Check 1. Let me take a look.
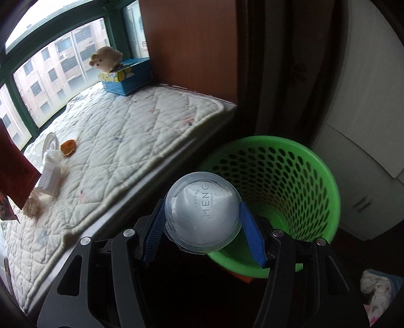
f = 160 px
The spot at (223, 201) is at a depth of 0.13 m.
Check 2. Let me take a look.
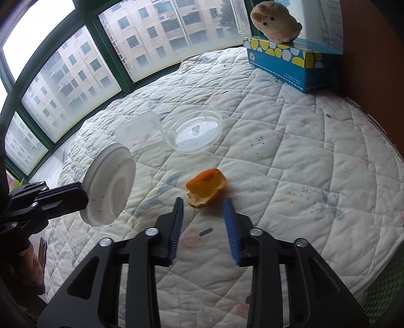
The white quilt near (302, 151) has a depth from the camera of 0.17 m.
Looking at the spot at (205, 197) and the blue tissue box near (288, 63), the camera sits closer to the spot at (205, 197).
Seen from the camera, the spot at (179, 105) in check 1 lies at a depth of 0.32 m.
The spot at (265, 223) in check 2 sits 0.14 m from the camera.
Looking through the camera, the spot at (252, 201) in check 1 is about 0.44 m away.
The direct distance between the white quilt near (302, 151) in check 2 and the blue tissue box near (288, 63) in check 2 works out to 0.19 m.
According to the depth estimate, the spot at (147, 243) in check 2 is 0.07 m from the camera.
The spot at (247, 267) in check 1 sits 0.16 m from the camera.
